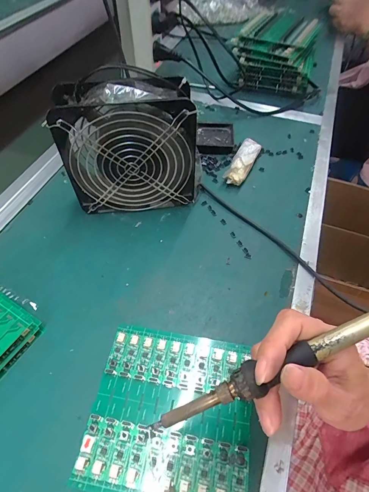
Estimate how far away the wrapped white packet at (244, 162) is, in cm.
44.6
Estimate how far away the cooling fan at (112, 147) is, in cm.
36.2
